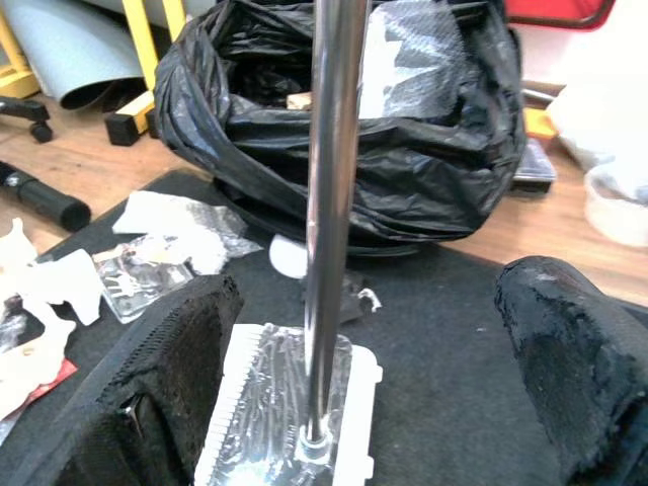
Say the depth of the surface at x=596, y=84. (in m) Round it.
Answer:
Around 0.77 m
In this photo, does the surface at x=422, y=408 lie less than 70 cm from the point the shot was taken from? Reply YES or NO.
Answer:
YES
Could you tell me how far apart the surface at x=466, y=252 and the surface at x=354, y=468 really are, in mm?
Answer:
Around 362 mm
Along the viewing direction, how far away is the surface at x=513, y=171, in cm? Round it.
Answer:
Around 46 cm
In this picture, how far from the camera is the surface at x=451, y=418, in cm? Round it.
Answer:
Around 41 cm
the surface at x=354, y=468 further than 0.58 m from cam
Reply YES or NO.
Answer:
NO
